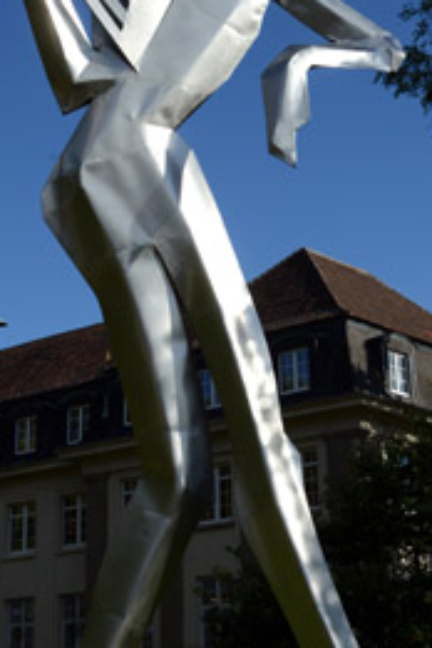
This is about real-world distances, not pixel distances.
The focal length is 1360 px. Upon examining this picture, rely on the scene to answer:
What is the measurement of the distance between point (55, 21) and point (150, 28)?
85 cm

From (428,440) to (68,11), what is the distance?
42.7 ft

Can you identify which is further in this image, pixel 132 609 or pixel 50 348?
pixel 50 348

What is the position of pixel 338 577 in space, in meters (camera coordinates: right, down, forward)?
(1.87, 3.84, 21.36)

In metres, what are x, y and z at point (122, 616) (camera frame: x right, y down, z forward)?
(-0.71, 2.22, 10.64)

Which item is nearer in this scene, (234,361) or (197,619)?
(234,361)

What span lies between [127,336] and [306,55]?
2.69 m

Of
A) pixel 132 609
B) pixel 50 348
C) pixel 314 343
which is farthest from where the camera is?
pixel 50 348

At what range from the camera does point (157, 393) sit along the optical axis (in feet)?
35.2

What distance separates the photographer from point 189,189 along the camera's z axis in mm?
11070

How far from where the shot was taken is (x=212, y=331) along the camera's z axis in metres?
11.1

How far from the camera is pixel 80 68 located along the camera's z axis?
10.9 m

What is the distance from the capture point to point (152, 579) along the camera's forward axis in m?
10.7

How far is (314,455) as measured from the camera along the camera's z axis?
3482 cm

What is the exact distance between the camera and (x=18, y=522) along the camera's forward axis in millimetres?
42067

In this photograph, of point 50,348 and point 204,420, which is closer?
point 204,420

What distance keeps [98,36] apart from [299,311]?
2579 centimetres

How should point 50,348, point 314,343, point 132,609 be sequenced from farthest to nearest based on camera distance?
point 50,348 > point 314,343 > point 132,609

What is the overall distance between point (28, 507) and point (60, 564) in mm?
2489

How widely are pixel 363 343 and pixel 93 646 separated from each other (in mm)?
25081

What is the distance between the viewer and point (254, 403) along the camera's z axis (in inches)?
438

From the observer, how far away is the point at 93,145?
1075 cm

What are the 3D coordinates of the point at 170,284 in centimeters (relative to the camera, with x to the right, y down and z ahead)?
(-37, -32, 1095)
